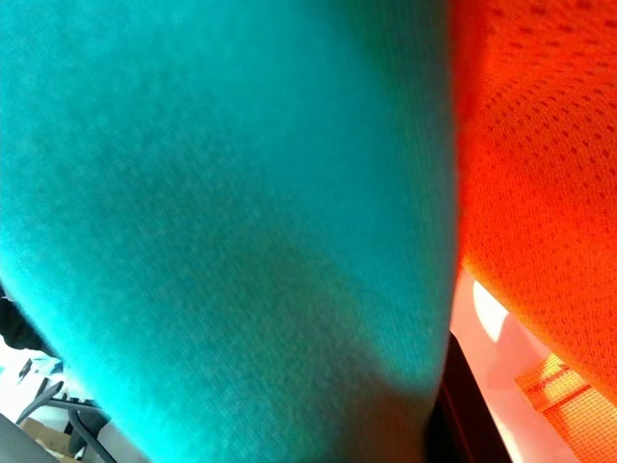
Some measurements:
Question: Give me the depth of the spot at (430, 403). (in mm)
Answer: 63mm.

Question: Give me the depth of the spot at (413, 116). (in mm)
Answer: 51mm.

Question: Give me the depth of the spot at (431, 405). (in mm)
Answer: 63mm.

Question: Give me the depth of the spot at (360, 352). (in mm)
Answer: 59mm.

